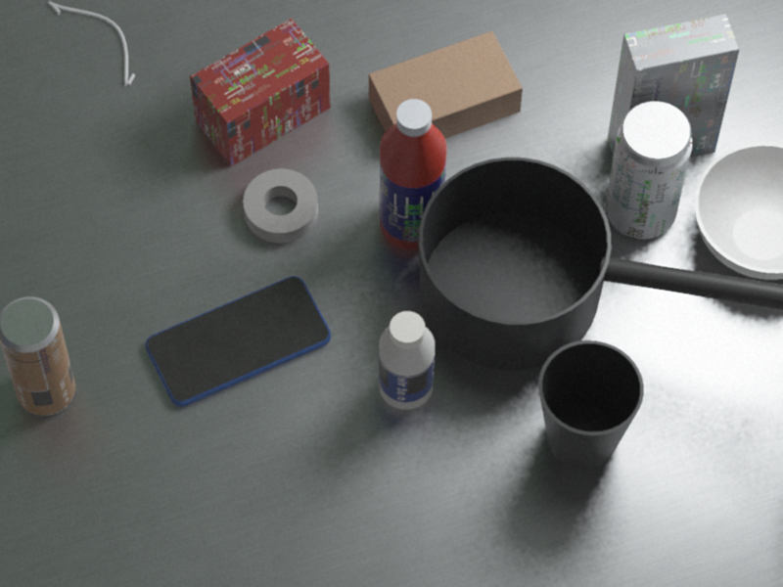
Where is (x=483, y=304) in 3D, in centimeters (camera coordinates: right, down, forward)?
(8.4, 1.0, 223.0)

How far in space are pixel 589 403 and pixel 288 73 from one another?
0.41 metres

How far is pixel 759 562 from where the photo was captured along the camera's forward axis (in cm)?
211.7

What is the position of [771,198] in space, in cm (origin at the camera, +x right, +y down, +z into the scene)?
(35.5, -8.9, 228.0)

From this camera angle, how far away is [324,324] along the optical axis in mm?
2215

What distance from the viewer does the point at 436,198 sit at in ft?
7.15

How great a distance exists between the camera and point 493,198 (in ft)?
7.38

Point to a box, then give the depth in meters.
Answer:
[260, 91], 2.249 meters

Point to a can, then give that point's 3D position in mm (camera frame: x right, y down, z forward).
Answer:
(36, 355), at (-301, 53, 2072)

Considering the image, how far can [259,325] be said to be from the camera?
7.263 ft

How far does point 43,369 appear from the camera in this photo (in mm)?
2097

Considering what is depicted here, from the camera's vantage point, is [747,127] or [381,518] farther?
[747,127]

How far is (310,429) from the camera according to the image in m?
2.17

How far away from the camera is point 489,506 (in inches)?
84.27

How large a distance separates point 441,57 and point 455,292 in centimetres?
23.5

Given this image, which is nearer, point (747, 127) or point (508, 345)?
point (508, 345)

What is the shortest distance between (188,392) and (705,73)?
542 millimetres

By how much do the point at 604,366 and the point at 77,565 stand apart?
48.8 cm
